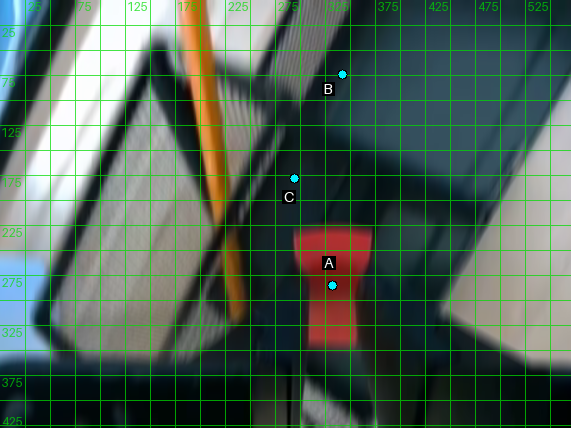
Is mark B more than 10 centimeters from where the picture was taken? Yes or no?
Yes
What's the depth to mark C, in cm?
20.2 centimeters
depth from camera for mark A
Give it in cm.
9.6 centimeters
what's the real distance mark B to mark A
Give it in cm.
13.4 centimeters
